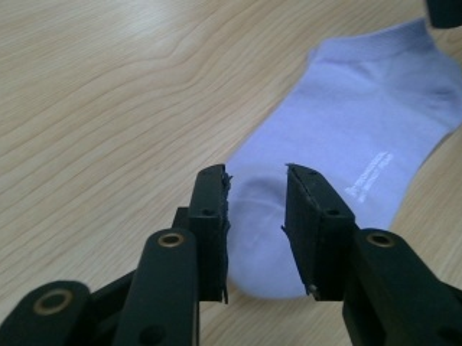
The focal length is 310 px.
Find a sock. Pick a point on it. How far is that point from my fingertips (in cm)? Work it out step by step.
Where the fingertips would meet: at (250, 193), depth ≈ 11.4 cm
Sock: at (376, 104), depth ≈ 19.0 cm
Forward = object depth − fingertip depth = 19.0 − 11.4 = 7.6 cm
Right of the fingertips ≈ 8.3 cm
Down from the fingertips ≈ -4.9 cm
Total distance = √(forward² + right² + down²) = √(7.6² + 8.3² + (-4.9)²) = 12.3 cm
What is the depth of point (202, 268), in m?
0.077
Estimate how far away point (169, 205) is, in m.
0.155
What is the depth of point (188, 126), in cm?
17.6
